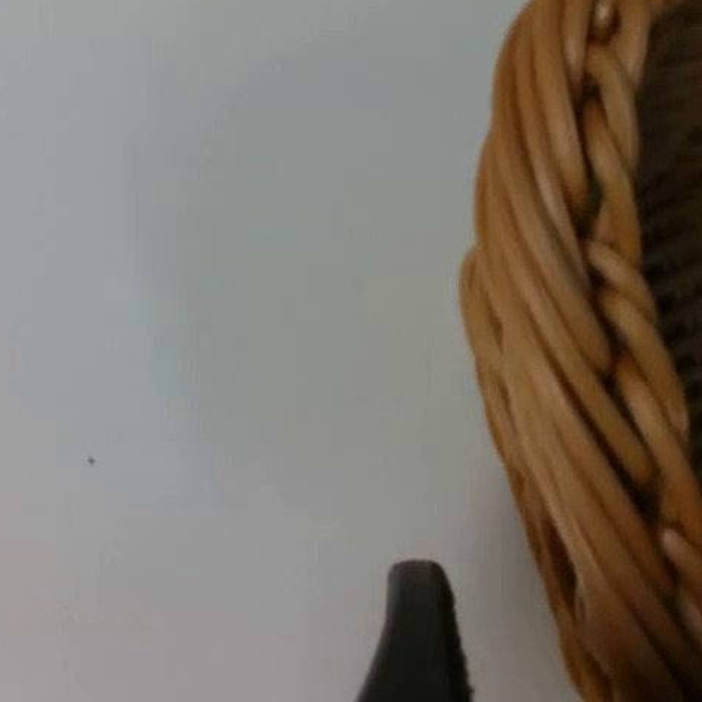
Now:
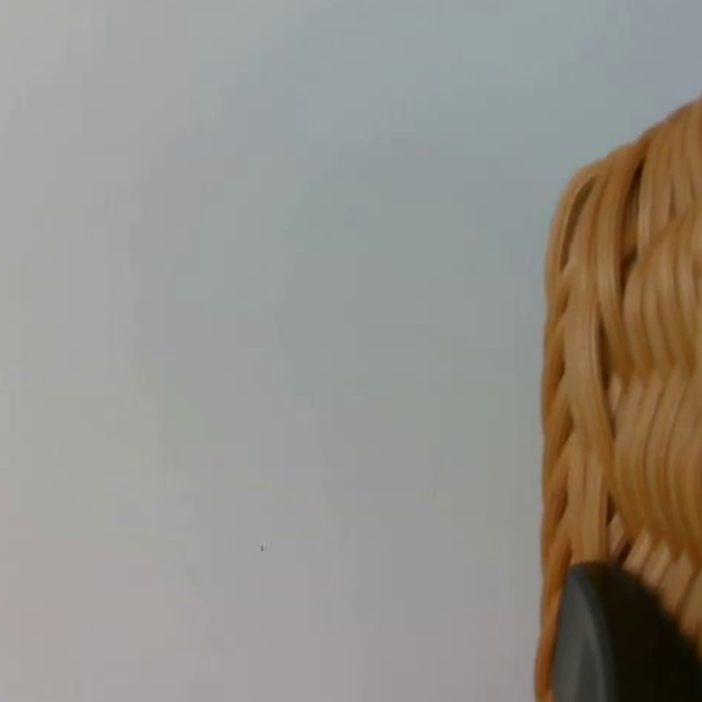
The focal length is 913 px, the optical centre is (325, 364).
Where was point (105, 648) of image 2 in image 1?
out of view
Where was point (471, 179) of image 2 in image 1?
out of view
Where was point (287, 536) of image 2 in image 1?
[150, 405]
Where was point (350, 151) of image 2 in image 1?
out of view
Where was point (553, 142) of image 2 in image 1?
out of view
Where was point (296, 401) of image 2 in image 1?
[101, 183]
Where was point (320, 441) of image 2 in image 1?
[163, 237]
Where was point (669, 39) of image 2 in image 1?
out of view
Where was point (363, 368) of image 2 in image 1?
[204, 93]
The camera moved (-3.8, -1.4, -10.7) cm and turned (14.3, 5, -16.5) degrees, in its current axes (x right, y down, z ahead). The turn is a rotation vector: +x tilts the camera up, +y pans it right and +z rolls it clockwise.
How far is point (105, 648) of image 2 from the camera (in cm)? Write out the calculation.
Match in image 1: out of view, so can't triangulate
Depth ≈ 22.9 cm
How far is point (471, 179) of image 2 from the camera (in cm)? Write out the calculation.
Match in image 1: out of view, so can't triangulate
Depth ≈ 30.1 cm
